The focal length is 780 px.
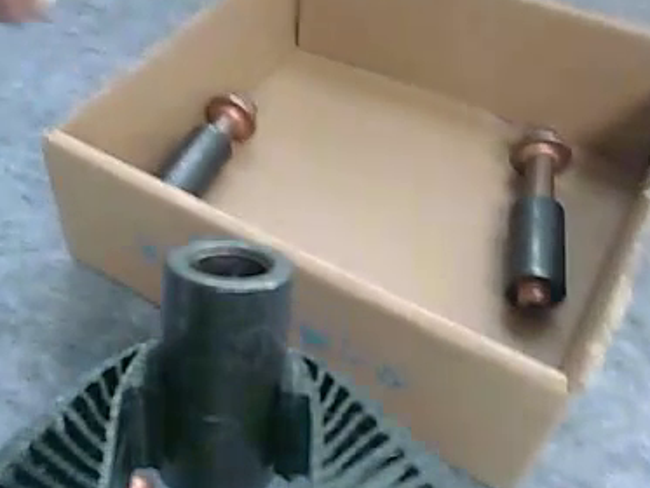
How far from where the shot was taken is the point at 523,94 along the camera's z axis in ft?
1.003

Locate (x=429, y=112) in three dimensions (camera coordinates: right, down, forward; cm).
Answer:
(4.2, -5.3, 31.8)

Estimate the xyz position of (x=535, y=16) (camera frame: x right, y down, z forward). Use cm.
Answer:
(7.4, -8.1, 28.4)

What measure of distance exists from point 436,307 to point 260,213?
69mm

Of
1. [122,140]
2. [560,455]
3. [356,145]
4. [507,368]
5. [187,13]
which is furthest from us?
[187,13]

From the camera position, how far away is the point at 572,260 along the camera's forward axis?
270mm

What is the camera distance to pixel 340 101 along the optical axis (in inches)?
12.58

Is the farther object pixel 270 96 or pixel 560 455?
pixel 270 96

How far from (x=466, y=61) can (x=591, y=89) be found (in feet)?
0.155

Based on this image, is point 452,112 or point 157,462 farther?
point 452,112

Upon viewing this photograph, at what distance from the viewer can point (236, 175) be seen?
288 millimetres

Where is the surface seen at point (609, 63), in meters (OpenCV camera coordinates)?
(0.099, -0.063, 0.282)

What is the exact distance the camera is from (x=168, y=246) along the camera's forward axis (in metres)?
0.220

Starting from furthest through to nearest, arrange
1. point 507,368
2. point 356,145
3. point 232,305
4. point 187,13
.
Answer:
1. point 187,13
2. point 356,145
3. point 507,368
4. point 232,305

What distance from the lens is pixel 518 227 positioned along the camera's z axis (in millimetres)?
261

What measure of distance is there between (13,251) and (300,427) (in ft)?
0.584

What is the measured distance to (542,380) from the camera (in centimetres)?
17.7

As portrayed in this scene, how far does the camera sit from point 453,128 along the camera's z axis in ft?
1.026

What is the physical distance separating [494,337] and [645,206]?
57 mm

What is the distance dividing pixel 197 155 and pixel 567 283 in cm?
13.0

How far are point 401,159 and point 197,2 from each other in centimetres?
14.4

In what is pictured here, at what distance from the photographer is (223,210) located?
0.275 metres

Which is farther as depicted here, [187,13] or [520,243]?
[187,13]
